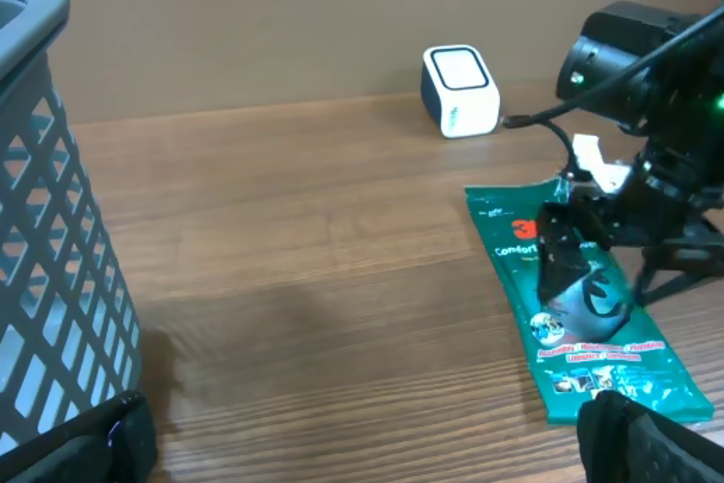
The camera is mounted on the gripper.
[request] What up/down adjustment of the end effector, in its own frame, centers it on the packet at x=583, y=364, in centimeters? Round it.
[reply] Down 18 centimeters
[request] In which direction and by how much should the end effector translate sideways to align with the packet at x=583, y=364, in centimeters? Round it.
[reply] Right 18 centimeters
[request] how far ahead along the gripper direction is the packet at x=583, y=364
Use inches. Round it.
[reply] ~9 inches
